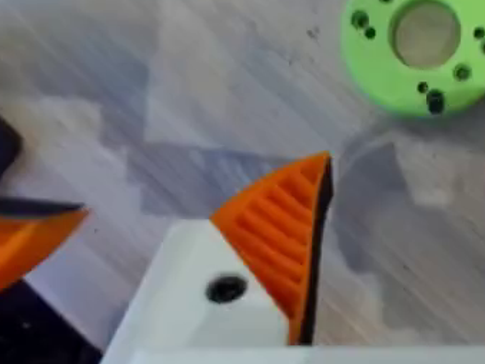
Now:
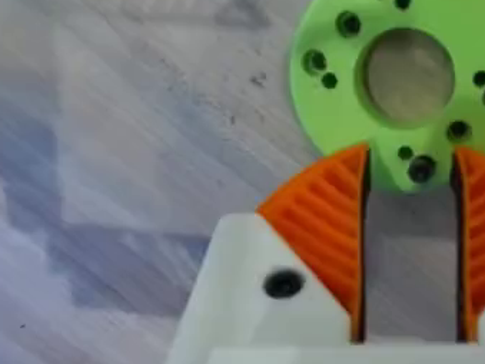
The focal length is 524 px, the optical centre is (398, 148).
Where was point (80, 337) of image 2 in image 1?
[143, 240]
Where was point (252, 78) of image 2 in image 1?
[308, 30]
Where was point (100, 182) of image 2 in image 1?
[180, 109]
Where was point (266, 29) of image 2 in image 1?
out of view
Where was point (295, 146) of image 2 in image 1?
[336, 84]
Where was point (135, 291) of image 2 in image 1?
[195, 200]
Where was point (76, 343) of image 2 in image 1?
[139, 245]
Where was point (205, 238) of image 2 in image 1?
[258, 156]
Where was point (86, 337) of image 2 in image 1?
[148, 240]
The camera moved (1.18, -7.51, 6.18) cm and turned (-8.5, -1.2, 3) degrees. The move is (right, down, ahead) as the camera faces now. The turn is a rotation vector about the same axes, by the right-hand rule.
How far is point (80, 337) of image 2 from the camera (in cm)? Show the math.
In image 1: (143, 240)
Lens distortion: small
Without the rotation = (143, 240) rotated by (8.5, 1.2, -3) degrees = (163, 173)
Shift in y = 173 - 337 = -164 px
Pixels from centre = 173 - 148 = 25 px
Depth = (focal length * move down - pixels from centre * move ahead) / shift = (524 * (-7.51) - 25 * 6.18) / (-164) = (-3935.24 - 154.5) / (-164) = -4089.74 / (-164) = 24.9 cm
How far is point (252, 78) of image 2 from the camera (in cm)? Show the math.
In image 1: (308, 30)
Lens distortion: small
Without the rotation = (308, 30) rotated by (8.5, 1.2, -3) degrees = (307, -50)
Shift in y = -50 - 78 = -128 px
Pixels from centre = -50 - 148 = -198 px
Depth = (focal length * move down - pixels from centre * move ahead) / shift = (524 * (-7.51) - (-198) * 6.18) / (-128) = (-3935.24 - (-1223.64)) / (-128) = -2711.6 / (-128) = 21.2 cm
